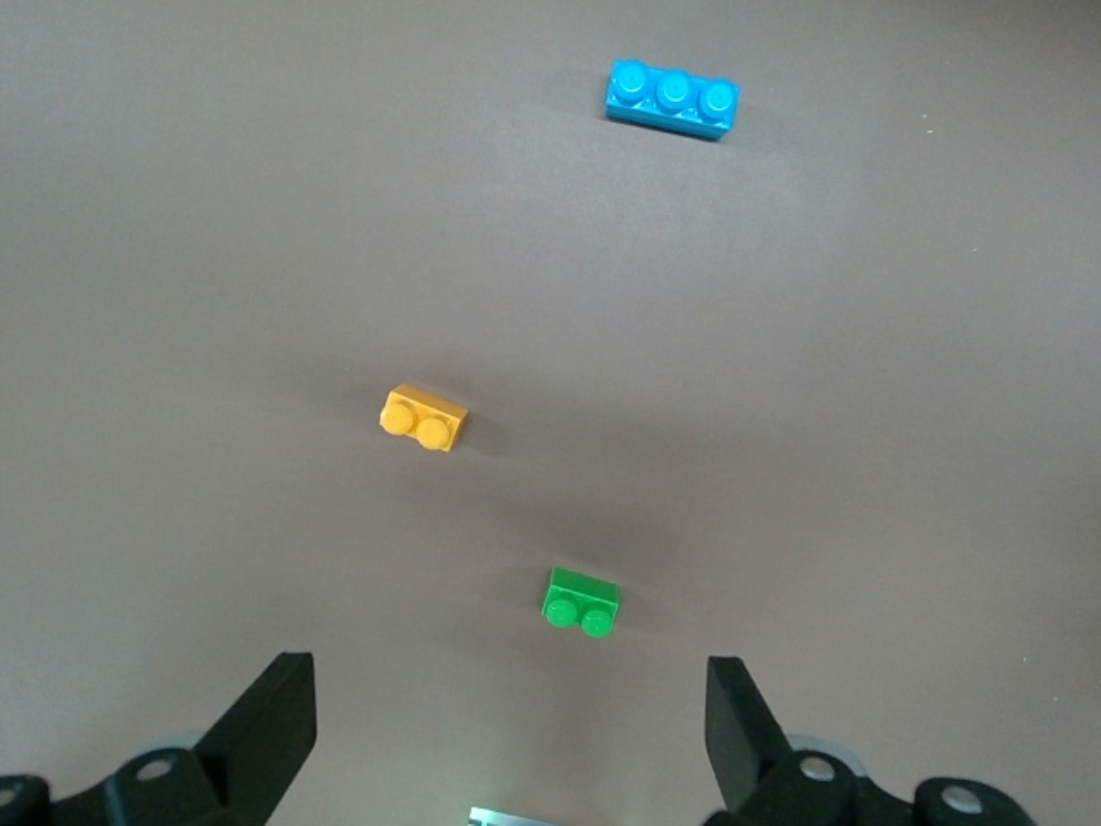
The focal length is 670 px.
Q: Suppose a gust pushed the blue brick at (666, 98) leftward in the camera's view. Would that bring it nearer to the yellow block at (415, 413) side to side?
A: yes
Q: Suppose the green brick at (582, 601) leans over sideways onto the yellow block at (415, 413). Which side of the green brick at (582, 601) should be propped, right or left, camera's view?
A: left
